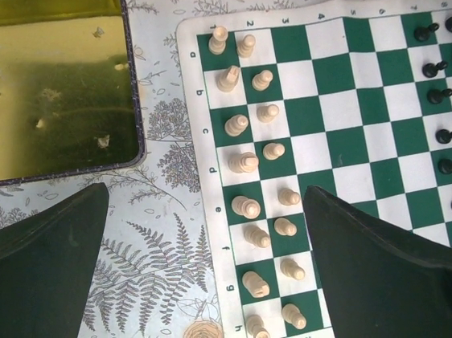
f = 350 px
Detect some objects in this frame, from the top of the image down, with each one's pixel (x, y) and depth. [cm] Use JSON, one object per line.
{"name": "black chess piece", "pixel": [421, 34], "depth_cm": 35.9}
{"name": "beige chess piece", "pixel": [219, 35], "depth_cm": 30.8}
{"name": "beige chess piece", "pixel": [245, 47], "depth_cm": 32.1}
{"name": "black chess piece", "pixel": [430, 70], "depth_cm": 35.5}
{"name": "beige chess piece", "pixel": [243, 205], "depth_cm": 28.3}
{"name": "beige chess piece", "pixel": [291, 314], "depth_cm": 30.9}

